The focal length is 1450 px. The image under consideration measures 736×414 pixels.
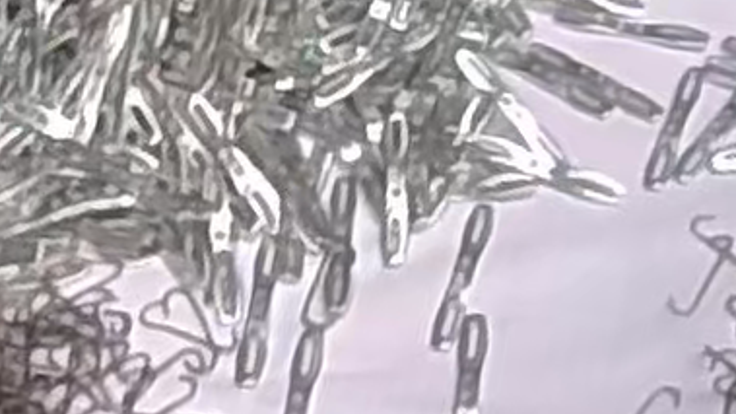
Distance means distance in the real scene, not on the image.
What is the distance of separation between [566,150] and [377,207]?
0.083 m

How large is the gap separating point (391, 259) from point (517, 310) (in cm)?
5.6

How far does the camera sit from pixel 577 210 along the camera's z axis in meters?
0.588

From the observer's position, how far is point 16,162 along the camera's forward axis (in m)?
0.608

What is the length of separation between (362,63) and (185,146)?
84 mm

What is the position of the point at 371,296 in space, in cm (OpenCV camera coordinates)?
(0.2, 3.5, 57.3)

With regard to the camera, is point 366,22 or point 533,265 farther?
point 366,22

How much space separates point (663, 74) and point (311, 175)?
6.30 inches

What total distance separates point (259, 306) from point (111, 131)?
103 millimetres

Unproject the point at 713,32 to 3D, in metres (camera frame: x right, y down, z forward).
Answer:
(0.155, -0.078, 0.640)

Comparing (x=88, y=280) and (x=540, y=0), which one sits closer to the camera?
(x=88, y=280)

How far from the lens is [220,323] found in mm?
572

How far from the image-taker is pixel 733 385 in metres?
0.526

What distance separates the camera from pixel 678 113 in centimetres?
61.4

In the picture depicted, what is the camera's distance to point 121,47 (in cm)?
62.1

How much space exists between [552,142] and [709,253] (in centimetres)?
8.3

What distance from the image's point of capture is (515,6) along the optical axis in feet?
2.140

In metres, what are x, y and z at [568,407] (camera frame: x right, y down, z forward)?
(0.074, 0.074, 0.536)

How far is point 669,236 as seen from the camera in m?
0.577

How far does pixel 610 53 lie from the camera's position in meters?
0.639
